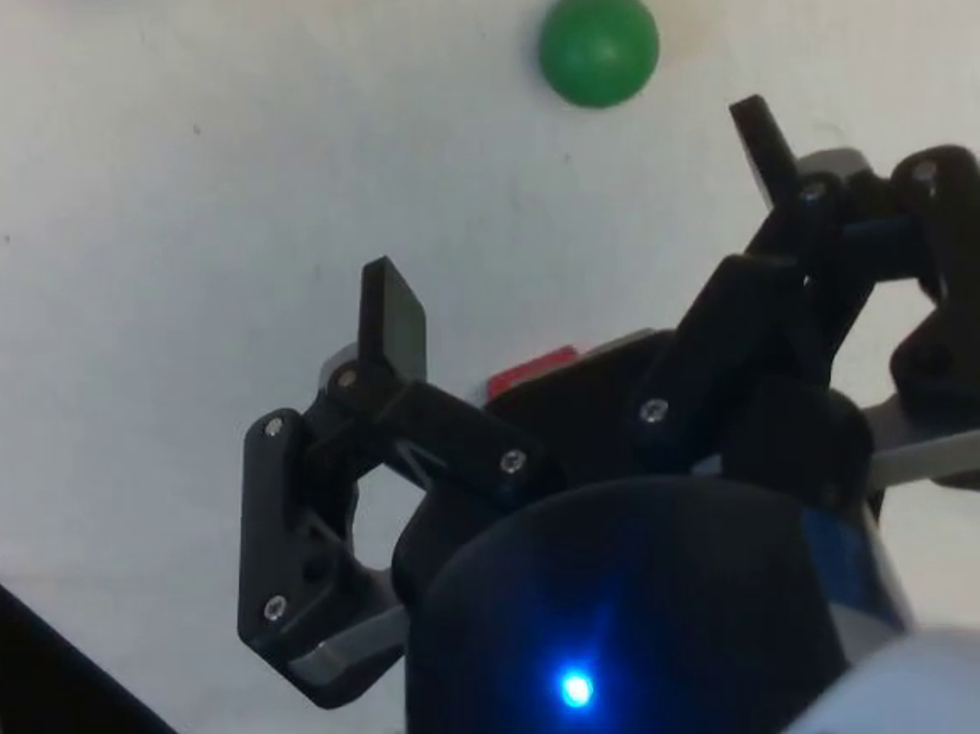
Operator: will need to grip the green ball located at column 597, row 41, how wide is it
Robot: Probably around 4 centimeters.
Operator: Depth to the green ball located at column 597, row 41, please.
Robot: I'd say 36 centimeters.
